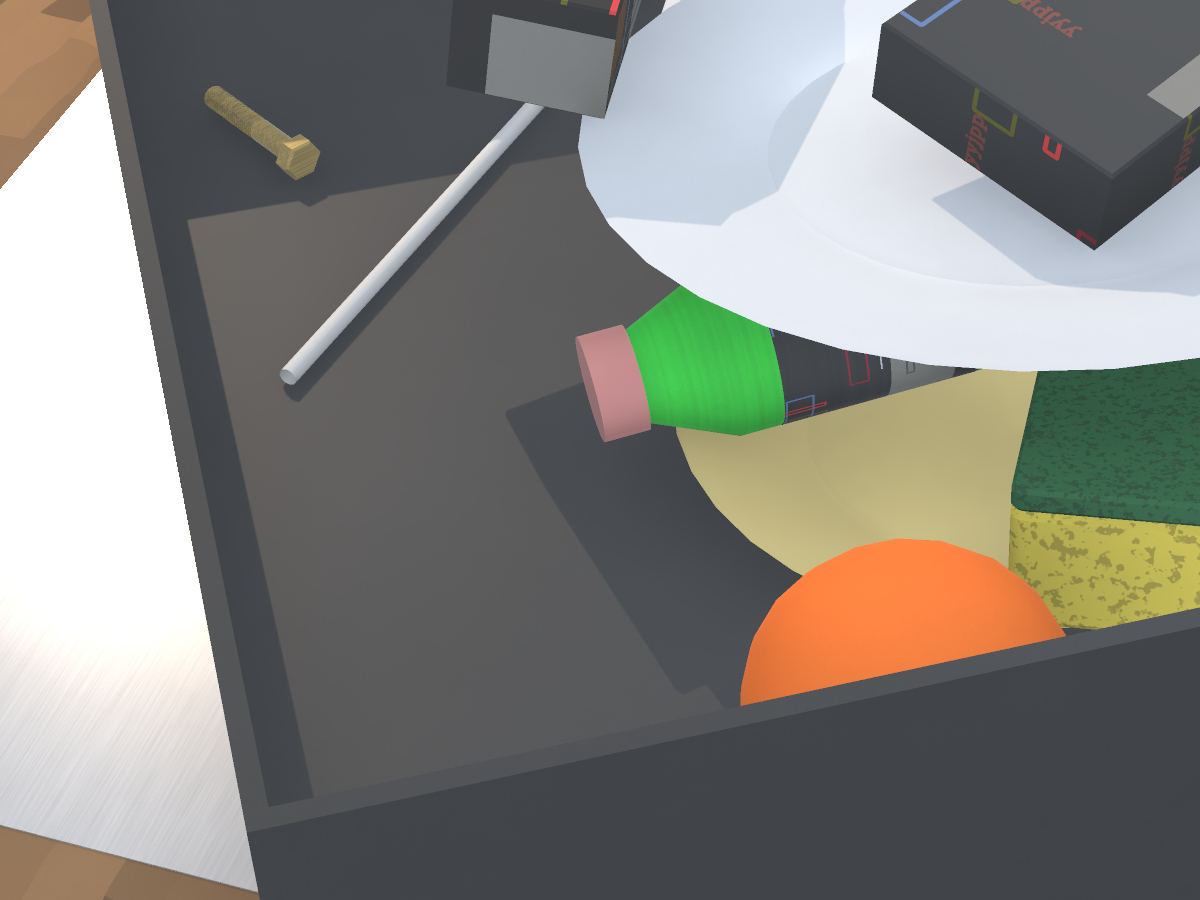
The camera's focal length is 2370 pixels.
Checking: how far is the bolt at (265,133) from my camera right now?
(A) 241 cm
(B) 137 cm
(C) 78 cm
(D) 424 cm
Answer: (C) 78 cm
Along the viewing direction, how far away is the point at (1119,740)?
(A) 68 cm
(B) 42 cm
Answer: (B) 42 cm
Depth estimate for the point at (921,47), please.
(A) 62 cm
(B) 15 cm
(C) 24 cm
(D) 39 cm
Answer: (A) 62 cm
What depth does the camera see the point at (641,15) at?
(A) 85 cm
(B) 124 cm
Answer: (A) 85 cm
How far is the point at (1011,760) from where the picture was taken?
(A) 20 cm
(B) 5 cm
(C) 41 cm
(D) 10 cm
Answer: (C) 41 cm
